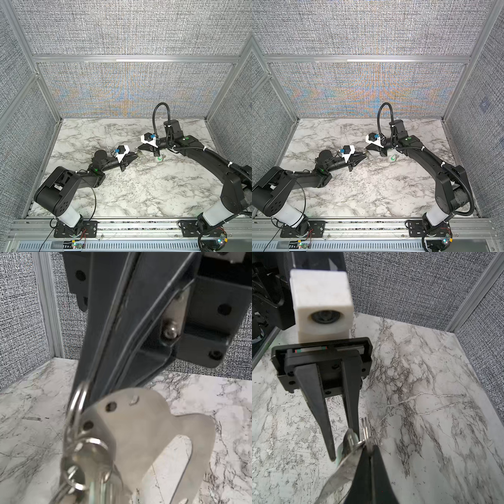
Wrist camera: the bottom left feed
[request] From the camera's viewpoint, is point (43, 270) closer in than point (225, 315)? Write 1 for yes and 0 for no.
[reply] 0
[request] How far away from the viewer does point (39, 261) sit in centimeters? Leave out the unit.
[reply] 72.2
[request] Which is closer: point (63, 327), point (214, 387)?
[reply] point (214, 387)
[request] Camera-to-point (59, 317) range in centimeters? Leave out the unit.
[reply] 79.4
[request] How far off is point (33, 422) from whoever took this picture in centimeters? Leave out the unit.
[reply] 47.9
